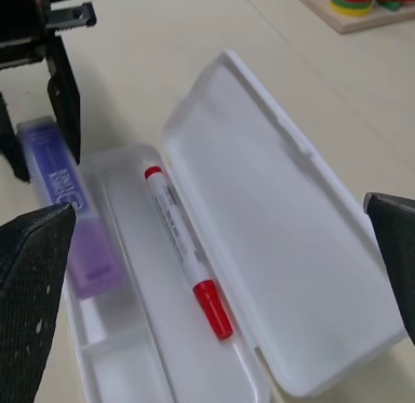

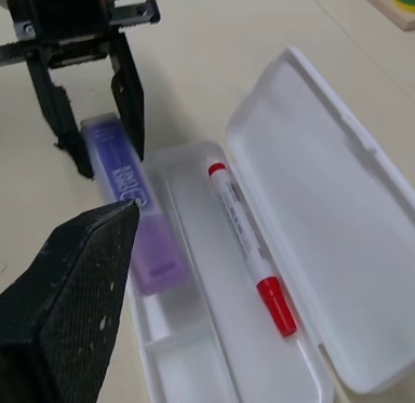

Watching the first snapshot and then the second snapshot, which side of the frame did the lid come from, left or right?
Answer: left
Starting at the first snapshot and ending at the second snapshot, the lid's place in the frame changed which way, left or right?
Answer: right
